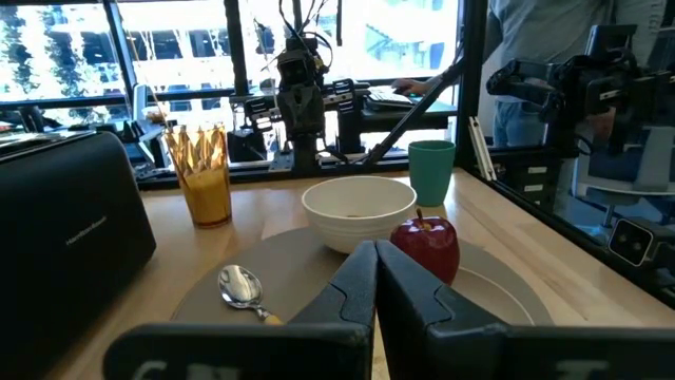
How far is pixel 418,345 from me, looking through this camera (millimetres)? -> 63
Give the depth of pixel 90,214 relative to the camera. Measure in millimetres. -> 335
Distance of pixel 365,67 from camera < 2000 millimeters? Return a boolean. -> False
